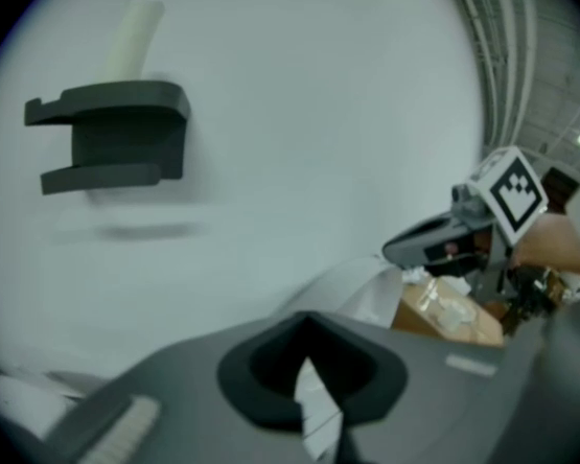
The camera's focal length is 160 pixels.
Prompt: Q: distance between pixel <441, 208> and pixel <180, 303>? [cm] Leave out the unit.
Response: 153.7

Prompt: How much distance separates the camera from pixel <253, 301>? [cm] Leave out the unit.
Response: 36.6

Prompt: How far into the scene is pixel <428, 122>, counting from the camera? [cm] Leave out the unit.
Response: 36.9

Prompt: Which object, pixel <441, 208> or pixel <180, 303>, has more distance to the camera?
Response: pixel <441, 208>

